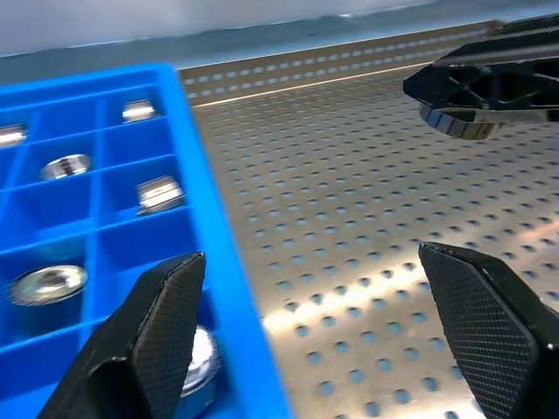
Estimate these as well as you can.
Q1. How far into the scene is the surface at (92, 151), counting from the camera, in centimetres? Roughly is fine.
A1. About 28 centimetres.

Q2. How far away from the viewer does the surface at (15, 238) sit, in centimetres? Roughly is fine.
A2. Roughly 21 centimetres.

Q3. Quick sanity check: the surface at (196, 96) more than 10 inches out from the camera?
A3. yes

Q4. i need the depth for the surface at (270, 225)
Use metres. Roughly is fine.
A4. About 0.25 metres from the camera.

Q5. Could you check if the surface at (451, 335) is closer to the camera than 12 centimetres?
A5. yes

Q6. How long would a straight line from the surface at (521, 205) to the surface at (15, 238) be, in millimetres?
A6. It's about 352 millimetres.

